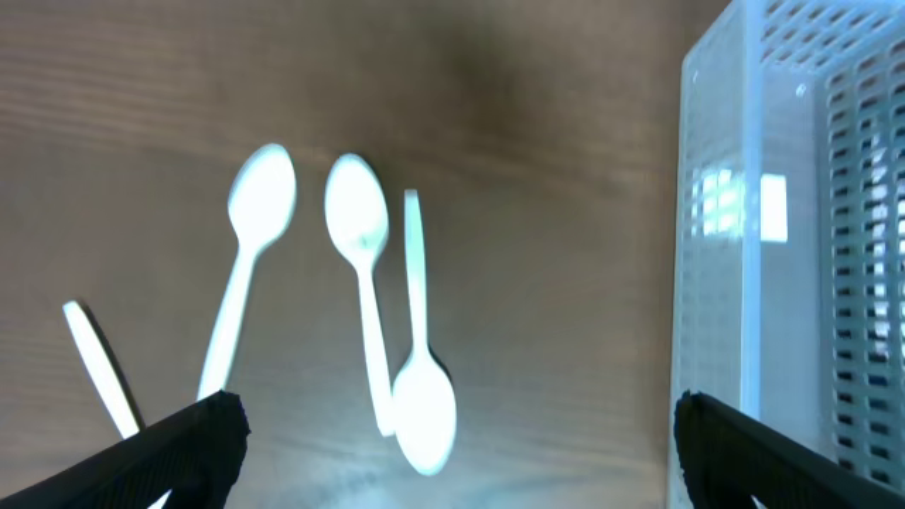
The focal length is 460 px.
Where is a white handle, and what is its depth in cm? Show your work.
Location: (375, 351)
Edge pixels: (363, 273), (386, 435)
Apparent span = sqrt((386 - 363)**2 + (435 - 273)**2) = 164 px
Actual span ~ 10.1 cm
Depth = focal length * actual span / apparent span = 460 * 10.1 / 164 = 28.3 cm
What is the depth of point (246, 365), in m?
0.279
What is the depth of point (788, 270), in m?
0.311
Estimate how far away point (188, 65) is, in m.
0.299
